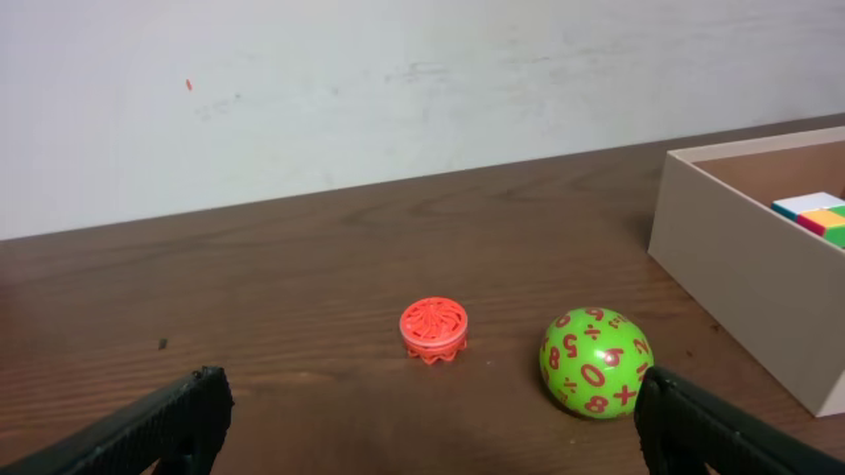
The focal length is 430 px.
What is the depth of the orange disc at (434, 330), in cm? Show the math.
Real span ~ 4.9 cm
Endpoints: (400, 330), (466, 330)
Span in pixels = 466 - 400 = 66 px
Depth = focal length * real span / span in pixels = 430 * 4.9 / 66 = 31.9 cm
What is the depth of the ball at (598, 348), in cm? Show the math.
Real span ~ 6.2 cm
Endpoints: (572, 409), (615, 311)
Span in pixels = sqrt((615 - 572)**2 + (409 - 311)**2) = 107 px
Depth = focal length * real span / span in pixels = 430 * 6.2 / 107 = 24.9 cm
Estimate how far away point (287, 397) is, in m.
0.307
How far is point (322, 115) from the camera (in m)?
0.551
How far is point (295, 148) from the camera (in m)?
0.568
